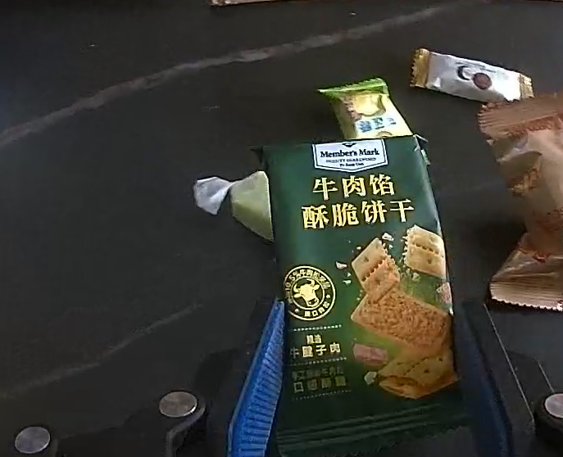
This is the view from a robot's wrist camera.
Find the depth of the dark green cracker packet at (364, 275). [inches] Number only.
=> 4.9
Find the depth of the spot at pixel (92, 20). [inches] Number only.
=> 9.5
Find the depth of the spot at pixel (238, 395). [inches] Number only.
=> 3.4
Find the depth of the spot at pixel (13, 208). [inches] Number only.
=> 7.3
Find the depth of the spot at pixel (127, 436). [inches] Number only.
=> 3.0
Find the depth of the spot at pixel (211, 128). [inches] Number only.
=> 8.0
